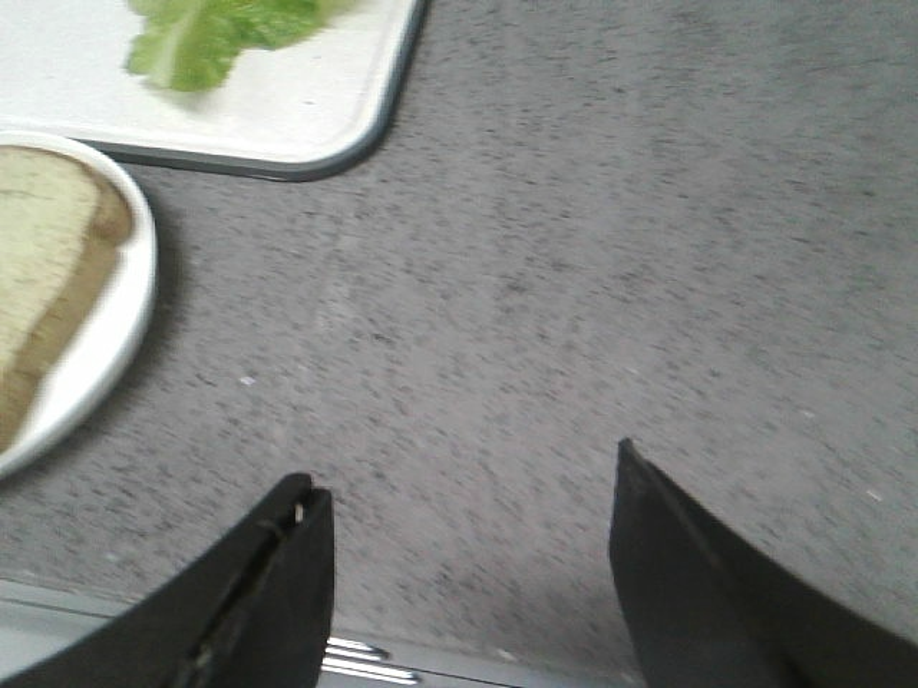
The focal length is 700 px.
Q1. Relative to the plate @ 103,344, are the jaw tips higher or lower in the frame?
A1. lower

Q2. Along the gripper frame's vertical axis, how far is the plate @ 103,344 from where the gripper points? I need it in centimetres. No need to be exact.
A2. 4 cm down

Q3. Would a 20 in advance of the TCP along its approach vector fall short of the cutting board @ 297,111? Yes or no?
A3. no

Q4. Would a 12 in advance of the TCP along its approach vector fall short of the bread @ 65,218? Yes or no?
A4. no

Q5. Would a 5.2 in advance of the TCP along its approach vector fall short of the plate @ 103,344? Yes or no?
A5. yes

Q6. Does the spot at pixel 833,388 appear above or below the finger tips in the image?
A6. above

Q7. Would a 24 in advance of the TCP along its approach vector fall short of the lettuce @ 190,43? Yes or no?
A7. no

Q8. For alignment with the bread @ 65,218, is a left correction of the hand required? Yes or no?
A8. yes

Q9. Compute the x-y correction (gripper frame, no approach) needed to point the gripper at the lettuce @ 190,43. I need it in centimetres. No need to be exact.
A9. 14 cm to the left, 8 cm up

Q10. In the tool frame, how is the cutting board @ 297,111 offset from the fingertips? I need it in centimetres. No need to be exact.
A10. 8 cm to the left, 5 cm up, 28 cm forward

